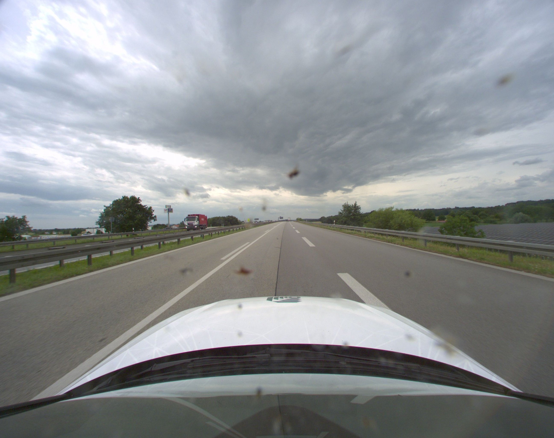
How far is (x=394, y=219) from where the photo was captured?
75.2ft

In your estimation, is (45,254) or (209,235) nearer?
(45,254)

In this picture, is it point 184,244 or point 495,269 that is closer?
point 495,269

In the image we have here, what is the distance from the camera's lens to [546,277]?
16.5 feet

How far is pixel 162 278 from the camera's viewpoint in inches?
207

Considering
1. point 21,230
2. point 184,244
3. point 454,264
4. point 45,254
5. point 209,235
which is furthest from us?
point 21,230

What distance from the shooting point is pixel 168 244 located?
41.4 feet

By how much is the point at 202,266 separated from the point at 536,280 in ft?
28.2

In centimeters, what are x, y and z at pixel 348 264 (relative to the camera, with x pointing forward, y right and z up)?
(680, 224, -150)

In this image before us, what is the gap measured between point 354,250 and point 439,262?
11.4ft

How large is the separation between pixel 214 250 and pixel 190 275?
4.71 m

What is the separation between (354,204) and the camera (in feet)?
139

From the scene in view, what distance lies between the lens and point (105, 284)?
16.0 ft

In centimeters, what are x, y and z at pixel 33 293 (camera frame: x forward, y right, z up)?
(432, -515, -155)

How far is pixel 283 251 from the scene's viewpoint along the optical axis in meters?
9.64

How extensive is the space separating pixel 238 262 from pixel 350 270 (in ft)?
12.0

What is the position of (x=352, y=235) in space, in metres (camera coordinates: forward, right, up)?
(18.52, 6.38, -1.55)

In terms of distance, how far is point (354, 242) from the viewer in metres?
12.9

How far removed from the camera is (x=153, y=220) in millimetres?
54825

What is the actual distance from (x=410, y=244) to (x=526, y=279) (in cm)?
595

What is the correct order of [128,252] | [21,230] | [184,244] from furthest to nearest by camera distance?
[21,230] → [184,244] → [128,252]

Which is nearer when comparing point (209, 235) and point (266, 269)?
point (266, 269)

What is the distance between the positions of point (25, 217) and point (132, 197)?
34217 millimetres
